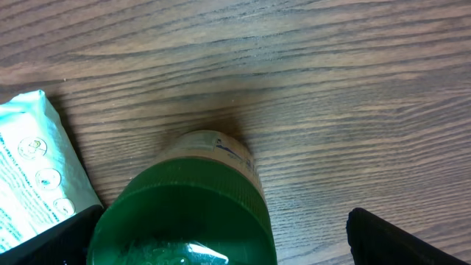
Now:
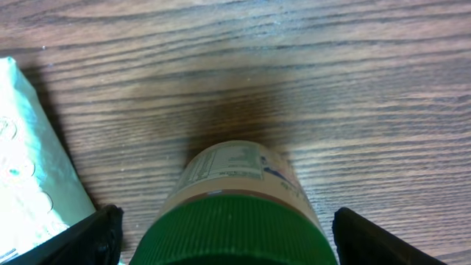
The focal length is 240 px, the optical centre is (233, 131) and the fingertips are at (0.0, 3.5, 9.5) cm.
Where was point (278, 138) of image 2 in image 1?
[259, 146]
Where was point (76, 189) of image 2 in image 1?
[91, 196]
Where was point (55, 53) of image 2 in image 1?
[74, 84]
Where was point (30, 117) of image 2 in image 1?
[56, 137]
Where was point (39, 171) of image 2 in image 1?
[64, 181]
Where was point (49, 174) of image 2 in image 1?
[71, 183]
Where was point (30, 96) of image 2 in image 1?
[56, 119]
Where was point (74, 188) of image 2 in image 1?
[90, 196]
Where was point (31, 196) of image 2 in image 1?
[57, 203]
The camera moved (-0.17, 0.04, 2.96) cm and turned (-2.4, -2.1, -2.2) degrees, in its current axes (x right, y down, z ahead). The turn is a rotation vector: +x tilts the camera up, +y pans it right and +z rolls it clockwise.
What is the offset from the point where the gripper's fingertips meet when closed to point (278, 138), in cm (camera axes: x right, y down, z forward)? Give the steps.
Same point in image 1: (259, 146)
Lens distortion: small
Without the rotation = (259, 146) rotated by (2.4, 2.1, 2.2) degrees = (267, 137)
Disparity in x = 267 - 278 = -11 px
Pixels from centre = 267 - 233 = 34 px
Depth = (focal length · move right - pixels from centre · move ahead) / disparity = (240 · (-0.17) - 34 · 2.96) / (-11) = (-40.8 - 100.64) / (-11) = -141.44 / (-11) = 12.9 cm
Right of the camera = (x - centre x) · depth / focal length = (278 - 233) · 12.9 / 240 = 2.4 cm
Down from the camera = (y - centre y) · depth / focal length = (138 - 131) · 12.9 / 240 = 0.4 cm
Offset = (right, down, depth) - fingertips = (2.4, 0.4, 12.9) - (0.0, 3.5, 9.5) = (2.4, -3.1, 3.4) cm
Between the fingers? no
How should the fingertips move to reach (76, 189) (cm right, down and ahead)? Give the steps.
Same point in image 1: (91, 196)
Lens distortion: small
Without the rotation = (91, 196) rotated by (2.4, 2.1, 2.2) degrees = (102, 179)
Disparity in x = 102 - 76 = 26 px
Pixels from centre = 102 - 233 = -131 px
Depth = (focal length · move right - pixels from centre · move ahead) / disparity = (240 · (-0.17) - (-131) · 2.96) / 26 = (-40.8 - (-387.76)) / 26 = 346.96 / 26 = 13.3 cm
Right of the camera = (x - centre x) · depth / focal length = (76 - 233) · 13.3 / 240 = -8.7 cm
Down from the camera = (y - centre y) · depth / focal length = (189 - 131) · 13.3 / 240 = 3.2 cm
Offset = (right, down, depth) - fingertips = (-8.7, 3.2, 13.3) - (0.0, 3.5, 9.5) = (-8.7, -0.3, 3.8) cm
Between the fingers? no
